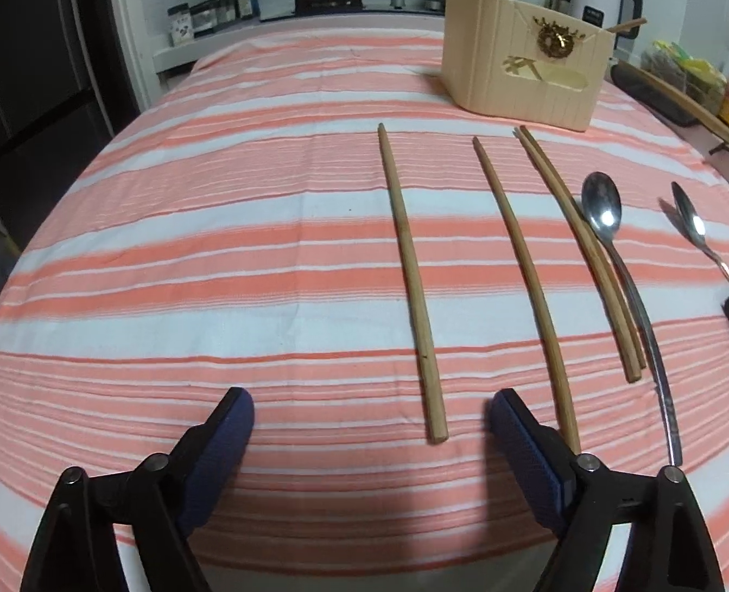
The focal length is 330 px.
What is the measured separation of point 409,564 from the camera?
0.260 ft

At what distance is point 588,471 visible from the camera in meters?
0.061

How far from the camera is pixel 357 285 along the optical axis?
0.484ft

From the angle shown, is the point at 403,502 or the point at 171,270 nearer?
the point at 403,502

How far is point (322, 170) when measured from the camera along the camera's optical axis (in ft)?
0.679

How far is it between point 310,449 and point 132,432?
0.252ft

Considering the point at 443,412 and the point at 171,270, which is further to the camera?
the point at 171,270

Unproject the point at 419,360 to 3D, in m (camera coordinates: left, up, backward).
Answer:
(-0.021, -0.024, -0.124)

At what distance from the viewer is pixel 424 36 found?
1.665 feet

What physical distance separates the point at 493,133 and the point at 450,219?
0.135 metres

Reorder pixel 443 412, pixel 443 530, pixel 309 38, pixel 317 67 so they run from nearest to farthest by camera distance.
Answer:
pixel 443 530 < pixel 443 412 < pixel 317 67 < pixel 309 38

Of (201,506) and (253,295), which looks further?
(253,295)

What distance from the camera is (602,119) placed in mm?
306

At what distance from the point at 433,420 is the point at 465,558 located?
0.050m

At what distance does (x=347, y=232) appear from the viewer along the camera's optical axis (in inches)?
6.65

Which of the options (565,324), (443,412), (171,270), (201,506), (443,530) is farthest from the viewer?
(171,270)

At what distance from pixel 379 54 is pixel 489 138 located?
0.313 m

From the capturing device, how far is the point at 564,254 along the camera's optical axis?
0.159 m

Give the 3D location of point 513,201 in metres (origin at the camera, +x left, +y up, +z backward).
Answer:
(-0.092, 0.059, -0.187)

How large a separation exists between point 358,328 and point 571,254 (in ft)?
0.411

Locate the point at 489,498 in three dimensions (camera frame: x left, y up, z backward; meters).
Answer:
(-0.041, -0.067, -0.091)

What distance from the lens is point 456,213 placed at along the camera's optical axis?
0.178 m

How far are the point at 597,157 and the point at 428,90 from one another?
19.1 cm
